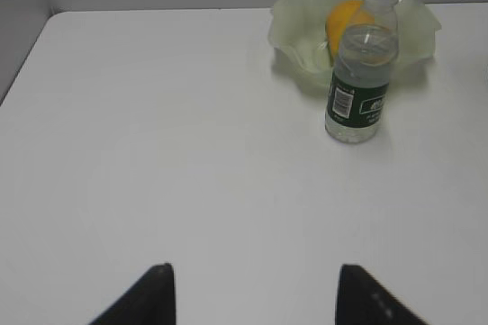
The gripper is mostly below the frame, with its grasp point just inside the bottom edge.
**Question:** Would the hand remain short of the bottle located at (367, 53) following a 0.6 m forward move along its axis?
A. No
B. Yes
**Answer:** A. No

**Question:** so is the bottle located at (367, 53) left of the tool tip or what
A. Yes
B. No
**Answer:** B. No

